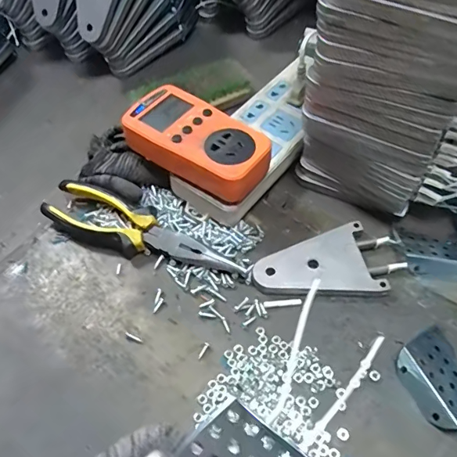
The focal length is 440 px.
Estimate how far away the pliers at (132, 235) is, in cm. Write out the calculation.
Edges: (59, 183), (246, 277)
Actual size across the view ≈ 18.5 cm
Size in pixels = √((246 - 59)² + (277 - 183)²) = 209 px
Distance = focal length · actual size / size in pixels = 440 · 18.5 / 209 = 38.9 cm
